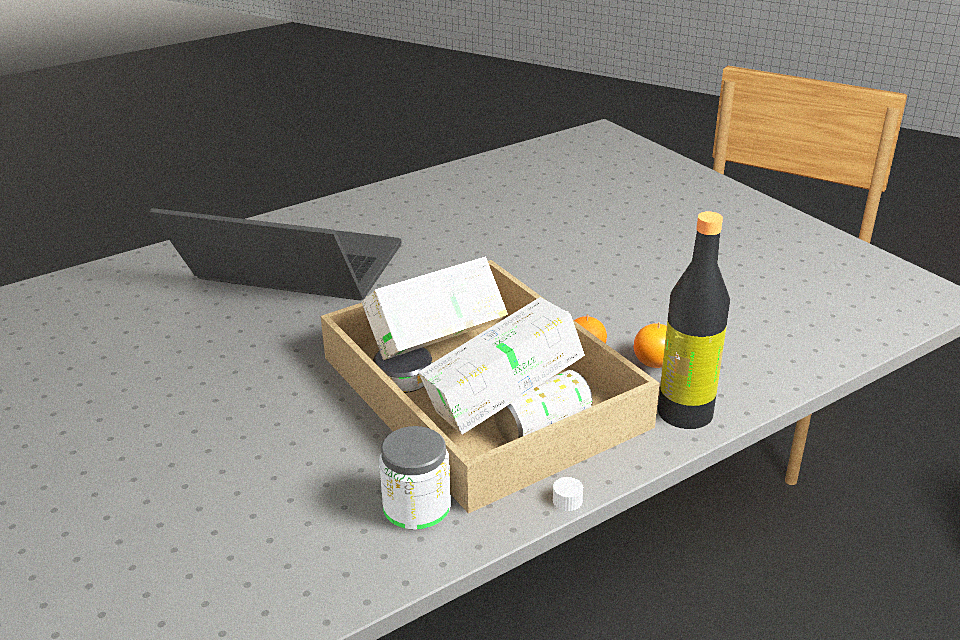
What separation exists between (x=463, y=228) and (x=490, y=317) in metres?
0.442

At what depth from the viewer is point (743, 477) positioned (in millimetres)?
2453

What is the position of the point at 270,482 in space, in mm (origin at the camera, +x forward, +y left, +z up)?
(1282, 266, -207)

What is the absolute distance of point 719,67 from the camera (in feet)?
15.079

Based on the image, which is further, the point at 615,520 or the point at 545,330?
the point at 615,520

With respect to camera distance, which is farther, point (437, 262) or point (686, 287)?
point (437, 262)

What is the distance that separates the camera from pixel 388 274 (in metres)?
1.724

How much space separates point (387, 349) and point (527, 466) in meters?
0.286

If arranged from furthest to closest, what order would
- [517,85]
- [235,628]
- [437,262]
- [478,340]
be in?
[517,85]
[437,262]
[478,340]
[235,628]

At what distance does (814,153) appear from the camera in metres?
2.416

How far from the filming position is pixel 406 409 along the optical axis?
51.16 inches

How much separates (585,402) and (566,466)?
0.096 m

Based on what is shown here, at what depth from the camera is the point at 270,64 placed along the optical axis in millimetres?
5093

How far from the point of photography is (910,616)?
2.089m

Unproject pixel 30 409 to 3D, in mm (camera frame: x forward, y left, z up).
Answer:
(1415, 631, -126)

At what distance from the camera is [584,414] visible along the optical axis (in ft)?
4.176

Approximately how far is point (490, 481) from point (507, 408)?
11.6 centimetres
